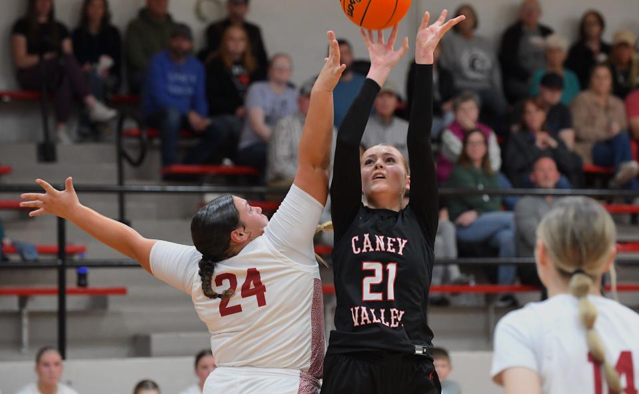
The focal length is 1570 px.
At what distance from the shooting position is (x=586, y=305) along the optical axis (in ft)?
12.2

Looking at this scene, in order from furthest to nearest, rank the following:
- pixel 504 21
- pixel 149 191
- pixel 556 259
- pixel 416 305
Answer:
pixel 504 21 → pixel 149 191 → pixel 416 305 → pixel 556 259

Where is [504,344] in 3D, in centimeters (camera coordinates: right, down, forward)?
(44, 35, 373)

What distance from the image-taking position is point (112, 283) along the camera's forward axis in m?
11.6

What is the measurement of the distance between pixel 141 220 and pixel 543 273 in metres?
9.04

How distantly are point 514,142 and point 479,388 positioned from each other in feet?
12.1

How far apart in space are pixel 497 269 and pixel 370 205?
20.2 feet

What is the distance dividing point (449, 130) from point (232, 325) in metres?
7.82

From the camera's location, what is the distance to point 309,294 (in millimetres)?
5204

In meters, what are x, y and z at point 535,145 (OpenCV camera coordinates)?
(1.81, -0.44, 13.16)

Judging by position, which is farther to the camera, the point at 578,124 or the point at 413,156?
the point at 578,124

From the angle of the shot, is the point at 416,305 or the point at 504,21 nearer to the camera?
the point at 416,305

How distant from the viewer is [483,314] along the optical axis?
37.2 feet

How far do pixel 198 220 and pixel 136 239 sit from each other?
1.32 ft

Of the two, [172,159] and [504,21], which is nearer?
[172,159]

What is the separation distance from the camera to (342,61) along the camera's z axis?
514 inches

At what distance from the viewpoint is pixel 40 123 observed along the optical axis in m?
14.6

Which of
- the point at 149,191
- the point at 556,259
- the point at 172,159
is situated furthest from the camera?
the point at 172,159

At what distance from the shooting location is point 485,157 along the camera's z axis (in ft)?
40.5

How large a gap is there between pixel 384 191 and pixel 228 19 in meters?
9.51

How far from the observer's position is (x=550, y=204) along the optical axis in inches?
446

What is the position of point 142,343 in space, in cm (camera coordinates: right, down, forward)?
(-120, 99, 1069)

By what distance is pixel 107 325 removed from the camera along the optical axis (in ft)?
35.0
